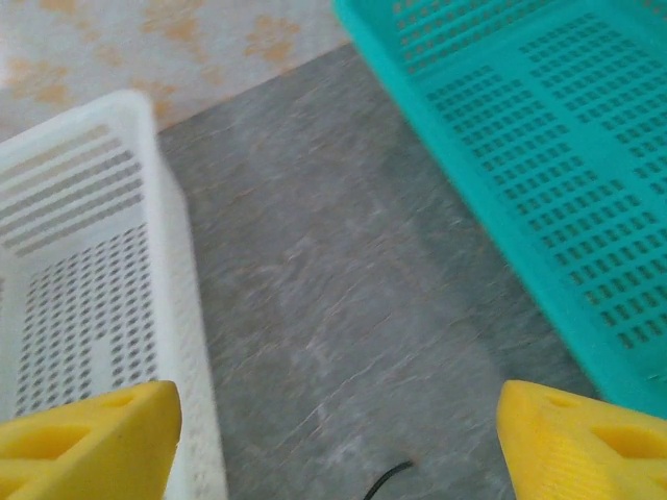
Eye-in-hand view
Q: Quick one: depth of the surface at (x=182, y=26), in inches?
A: 14.8 inches or so.
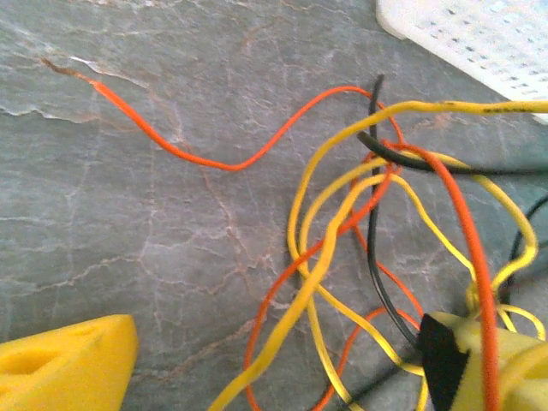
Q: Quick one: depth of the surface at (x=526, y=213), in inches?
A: 8.5 inches or so.
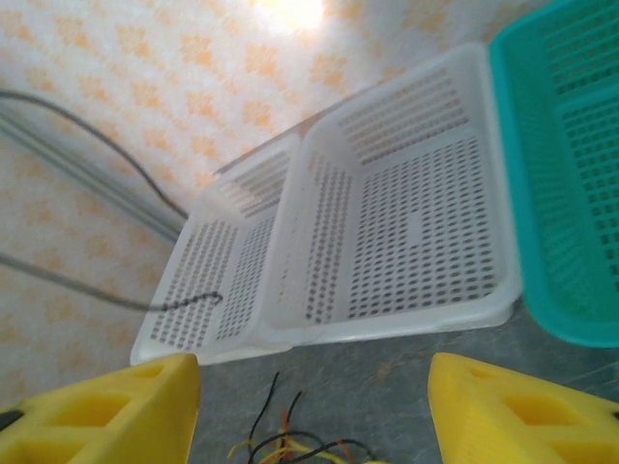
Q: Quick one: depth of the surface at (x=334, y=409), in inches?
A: 15.8 inches or so.
